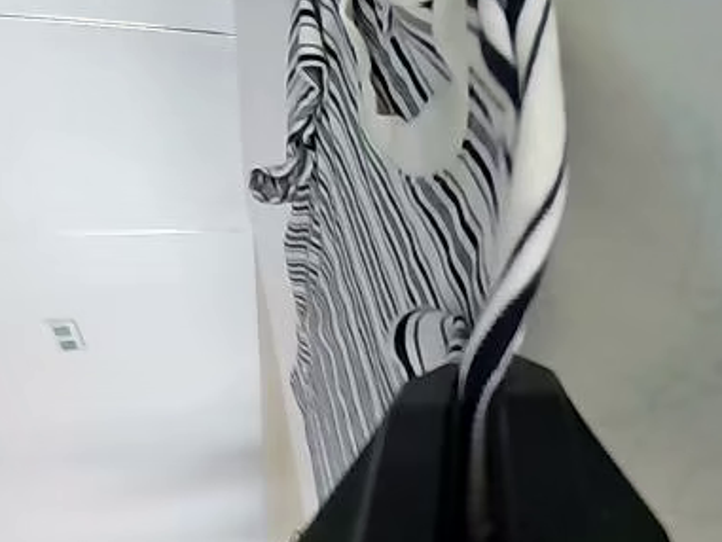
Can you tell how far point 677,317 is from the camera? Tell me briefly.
Its depth is about 9.3 cm.

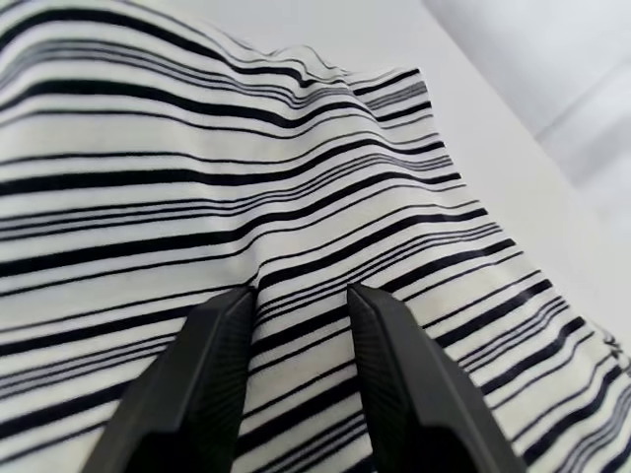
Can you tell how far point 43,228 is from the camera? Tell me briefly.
Its depth is about 7.7 cm.

